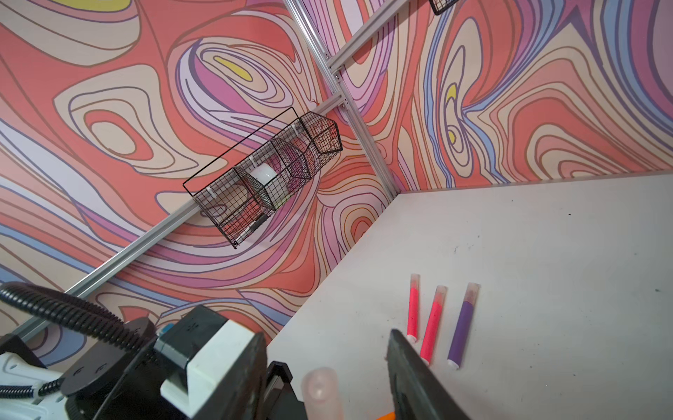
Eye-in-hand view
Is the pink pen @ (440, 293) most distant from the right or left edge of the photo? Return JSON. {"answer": "left"}
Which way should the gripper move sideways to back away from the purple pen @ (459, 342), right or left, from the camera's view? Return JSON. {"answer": "left"}
